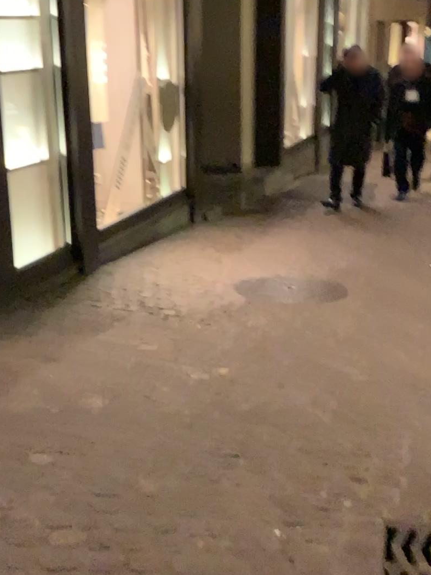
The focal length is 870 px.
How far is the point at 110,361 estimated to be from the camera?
399 cm

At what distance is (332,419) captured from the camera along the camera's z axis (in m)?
3.40

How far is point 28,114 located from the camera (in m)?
4.80

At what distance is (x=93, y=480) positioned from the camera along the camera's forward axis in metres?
2.87

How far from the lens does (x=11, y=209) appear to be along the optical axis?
4773mm

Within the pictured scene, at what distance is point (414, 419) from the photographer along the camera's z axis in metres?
3.41

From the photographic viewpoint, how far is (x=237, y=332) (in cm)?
444

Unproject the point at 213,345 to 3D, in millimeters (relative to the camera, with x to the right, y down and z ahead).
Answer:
(-11, 283, 4250)

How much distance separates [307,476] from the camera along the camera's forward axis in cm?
292

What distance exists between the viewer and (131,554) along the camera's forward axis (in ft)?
7.99
